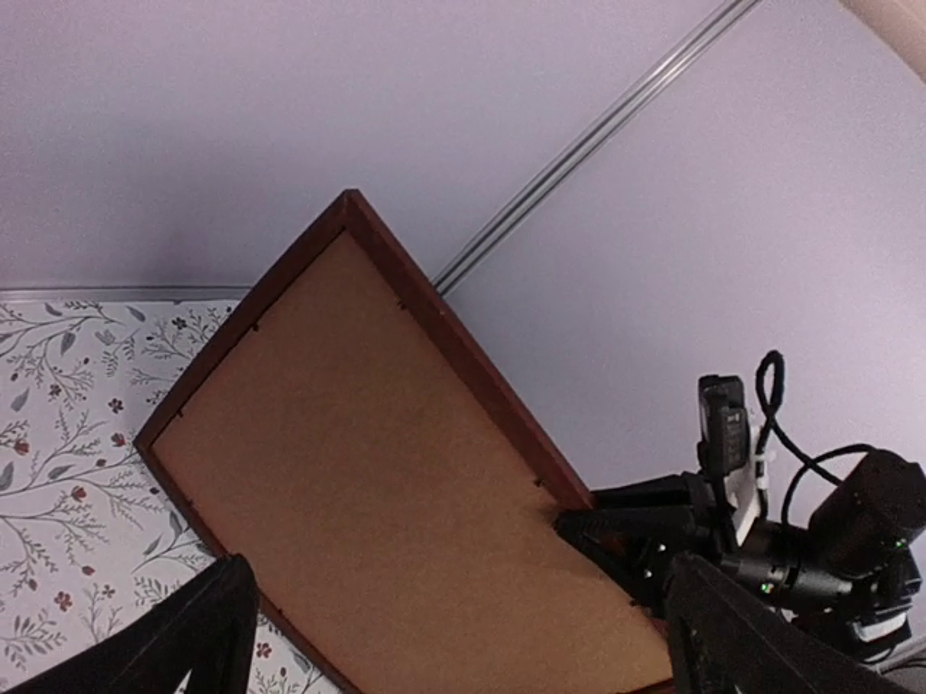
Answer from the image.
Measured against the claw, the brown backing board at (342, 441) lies left.
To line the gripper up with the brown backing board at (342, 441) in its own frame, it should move 7.7 cm left and 10.7 cm down.
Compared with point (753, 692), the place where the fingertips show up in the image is higher.
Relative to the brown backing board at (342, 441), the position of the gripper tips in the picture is lower.
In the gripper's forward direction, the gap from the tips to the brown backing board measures 19.0 cm.
